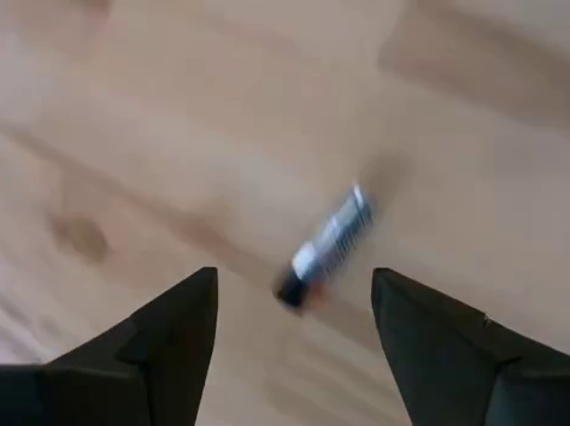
est. length of the black-and-copper battery ... 0.051 meters.
the black-and-copper battery distance from viewpoint ... 0.147 meters.
the black-and-copper battery grip opening ... 0.014 meters.
